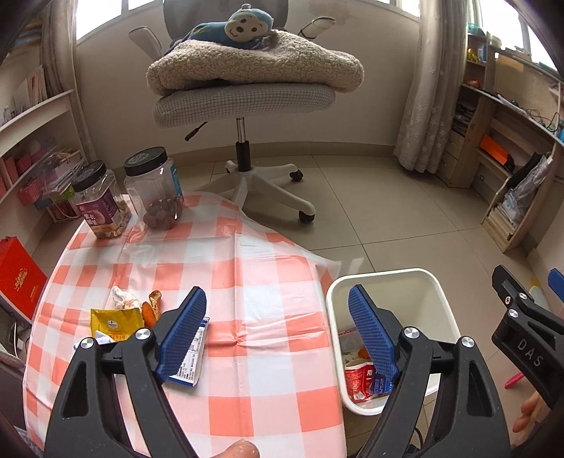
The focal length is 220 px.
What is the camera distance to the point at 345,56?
0.42 metres

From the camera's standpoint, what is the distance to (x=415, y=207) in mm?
934

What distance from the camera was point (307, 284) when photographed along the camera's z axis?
1.109 ft

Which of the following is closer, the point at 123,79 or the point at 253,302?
the point at 253,302

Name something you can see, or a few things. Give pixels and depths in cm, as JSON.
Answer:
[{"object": "bench", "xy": [247, 282], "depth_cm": 33.7}]

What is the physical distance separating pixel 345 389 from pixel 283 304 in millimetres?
156

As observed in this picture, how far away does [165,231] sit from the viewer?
422mm

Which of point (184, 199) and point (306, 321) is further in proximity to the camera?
point (184, 199)

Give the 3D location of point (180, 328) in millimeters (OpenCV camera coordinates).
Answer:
(-42, 41, 81)

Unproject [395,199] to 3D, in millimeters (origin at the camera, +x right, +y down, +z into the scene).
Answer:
(593, -171, 974)

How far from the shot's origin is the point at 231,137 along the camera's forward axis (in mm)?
1176

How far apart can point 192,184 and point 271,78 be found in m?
0.81

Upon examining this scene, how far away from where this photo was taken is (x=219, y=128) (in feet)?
3.69

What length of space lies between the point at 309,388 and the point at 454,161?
150.7 centimetres

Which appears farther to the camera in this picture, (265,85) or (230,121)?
(230,121)

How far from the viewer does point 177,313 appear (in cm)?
8.7

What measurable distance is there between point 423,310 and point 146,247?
0.57 metres

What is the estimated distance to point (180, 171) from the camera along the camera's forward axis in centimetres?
118.8
